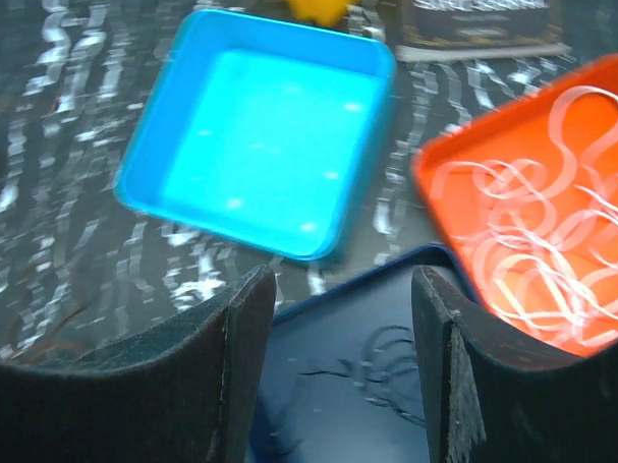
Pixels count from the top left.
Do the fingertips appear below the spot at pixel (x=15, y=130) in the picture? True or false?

True.

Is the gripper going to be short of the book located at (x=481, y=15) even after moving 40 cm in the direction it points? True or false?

False.

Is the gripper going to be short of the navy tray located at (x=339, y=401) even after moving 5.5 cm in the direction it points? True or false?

False.

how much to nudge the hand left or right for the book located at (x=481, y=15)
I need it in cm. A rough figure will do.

Right by 12 cm.

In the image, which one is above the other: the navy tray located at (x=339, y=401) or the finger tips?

The finger tips.

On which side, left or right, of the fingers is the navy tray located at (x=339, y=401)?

Left.

